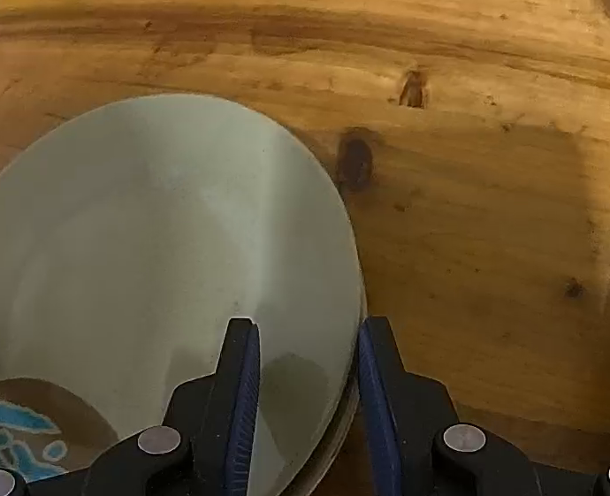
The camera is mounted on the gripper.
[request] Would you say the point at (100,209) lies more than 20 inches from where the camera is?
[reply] no
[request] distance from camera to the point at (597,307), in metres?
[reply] I'd say 0.145 metres.
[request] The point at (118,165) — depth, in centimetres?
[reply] About 17.3 centimetres.
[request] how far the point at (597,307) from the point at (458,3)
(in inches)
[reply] They're about 5.7 inches apart.
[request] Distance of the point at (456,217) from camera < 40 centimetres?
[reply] yes
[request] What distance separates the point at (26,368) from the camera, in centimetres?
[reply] That's 15.2 centimetres.
